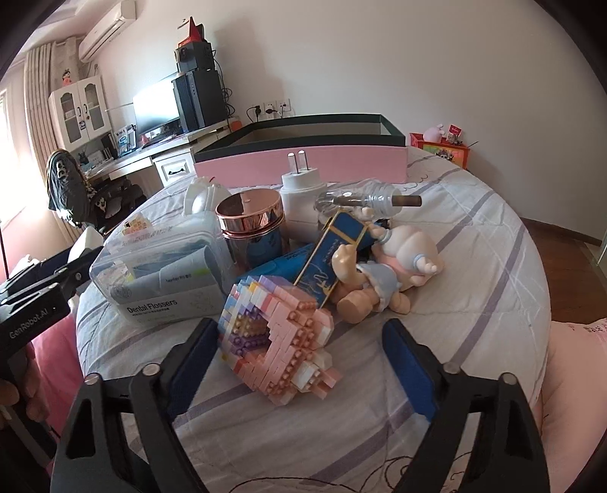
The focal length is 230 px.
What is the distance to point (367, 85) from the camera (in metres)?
1.041

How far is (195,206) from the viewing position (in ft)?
0.664

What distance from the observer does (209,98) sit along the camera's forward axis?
1.065 metres

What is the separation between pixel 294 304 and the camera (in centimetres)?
9.1

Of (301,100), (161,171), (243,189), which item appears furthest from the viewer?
(301,100)

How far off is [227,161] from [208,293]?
21.8cm

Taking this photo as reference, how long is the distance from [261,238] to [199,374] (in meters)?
0.087

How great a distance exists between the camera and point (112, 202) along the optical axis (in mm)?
1350

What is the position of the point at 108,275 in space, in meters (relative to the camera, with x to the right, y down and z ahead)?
(-0.115, 0.009, 0.106)

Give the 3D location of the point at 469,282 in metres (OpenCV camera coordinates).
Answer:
(0.116, 0.015, 0.130)

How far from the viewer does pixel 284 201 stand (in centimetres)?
17.0

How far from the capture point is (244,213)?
13.8cm

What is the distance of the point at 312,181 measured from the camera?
0.171m

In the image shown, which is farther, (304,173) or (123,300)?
(304,173)

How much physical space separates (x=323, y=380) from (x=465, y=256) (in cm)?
14.3

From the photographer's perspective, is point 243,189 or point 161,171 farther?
point 161,171

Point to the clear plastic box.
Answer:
(159, 277)

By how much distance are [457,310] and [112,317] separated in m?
0.251
